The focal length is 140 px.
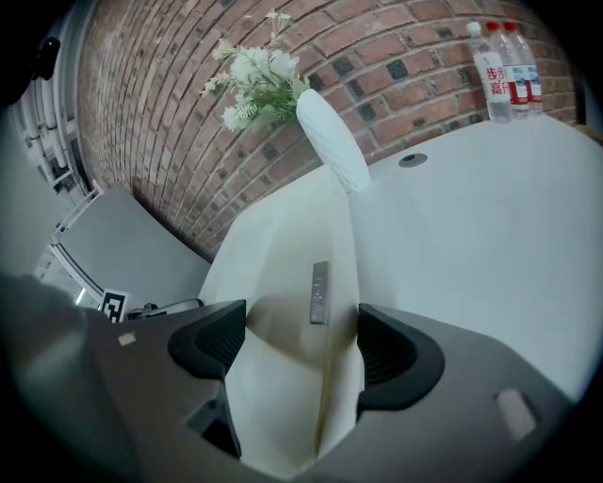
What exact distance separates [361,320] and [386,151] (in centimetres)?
38.0

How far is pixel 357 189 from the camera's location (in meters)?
0.267

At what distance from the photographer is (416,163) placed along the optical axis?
204mm

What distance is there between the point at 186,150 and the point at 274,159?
0.341m

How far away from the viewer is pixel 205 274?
2.649 feet

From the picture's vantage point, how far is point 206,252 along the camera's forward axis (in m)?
0.889

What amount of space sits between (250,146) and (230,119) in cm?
17.0

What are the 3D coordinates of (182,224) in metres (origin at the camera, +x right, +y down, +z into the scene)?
(-0.711, -0.079, 0.710)

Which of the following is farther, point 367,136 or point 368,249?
point 367,136

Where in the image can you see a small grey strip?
(320,294)

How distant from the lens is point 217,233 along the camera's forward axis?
0.696m

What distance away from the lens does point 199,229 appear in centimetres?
70.8

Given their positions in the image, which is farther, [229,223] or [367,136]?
[229,223]

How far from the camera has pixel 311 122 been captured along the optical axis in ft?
0.643

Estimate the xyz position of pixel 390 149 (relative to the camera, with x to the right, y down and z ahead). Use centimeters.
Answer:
(21.9, -21.4, 28.2)

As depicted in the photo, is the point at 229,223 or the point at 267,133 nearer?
the point at 267,133

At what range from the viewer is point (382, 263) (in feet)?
0.500

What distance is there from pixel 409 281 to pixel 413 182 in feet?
0.551
